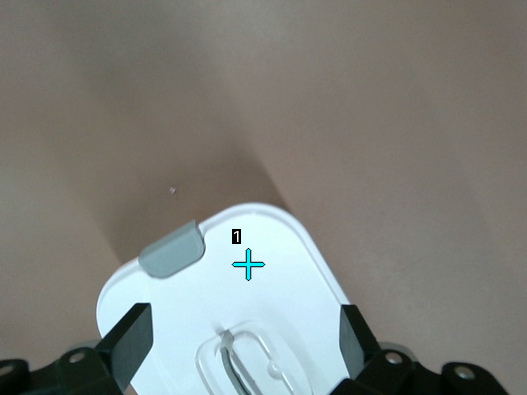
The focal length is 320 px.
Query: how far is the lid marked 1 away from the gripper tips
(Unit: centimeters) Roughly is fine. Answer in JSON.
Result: {"value_cm": 13}
